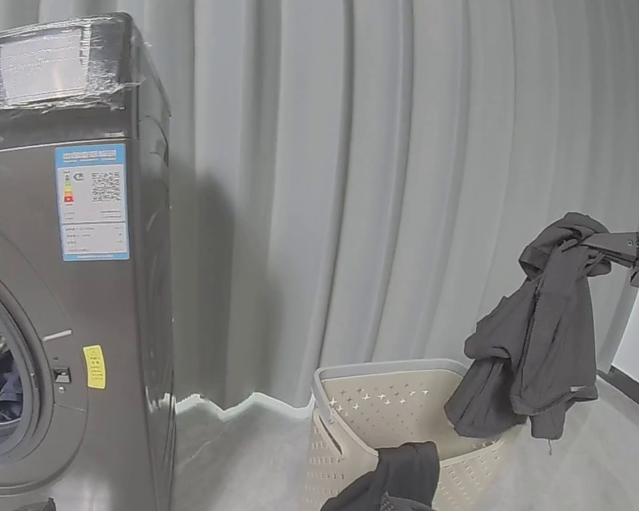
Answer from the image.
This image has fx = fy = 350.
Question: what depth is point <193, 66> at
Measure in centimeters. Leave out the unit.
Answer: 80.4

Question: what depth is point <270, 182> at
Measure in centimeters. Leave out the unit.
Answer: 93.3

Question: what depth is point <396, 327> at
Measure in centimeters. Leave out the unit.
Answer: 112.0

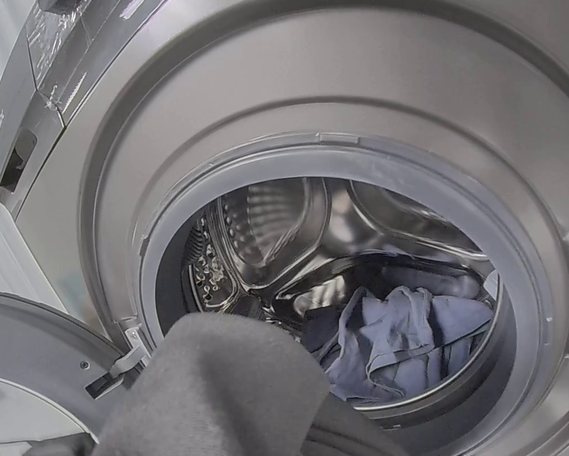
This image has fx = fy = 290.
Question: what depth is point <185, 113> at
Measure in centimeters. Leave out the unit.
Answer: 16.5

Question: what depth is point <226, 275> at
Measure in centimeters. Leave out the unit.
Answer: 57.1

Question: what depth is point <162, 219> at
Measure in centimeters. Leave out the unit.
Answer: 19.3

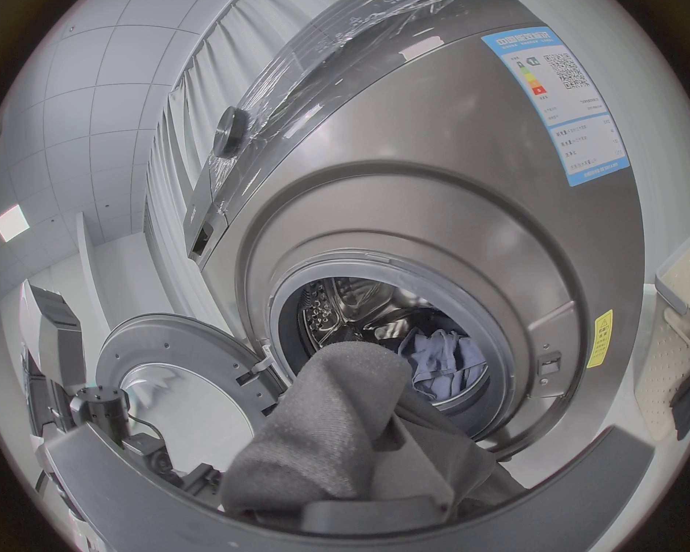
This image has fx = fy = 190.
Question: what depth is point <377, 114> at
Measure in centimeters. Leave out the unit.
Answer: 10.1

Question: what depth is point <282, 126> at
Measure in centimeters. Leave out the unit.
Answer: 13.4

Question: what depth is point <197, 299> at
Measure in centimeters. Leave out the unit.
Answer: 151.1

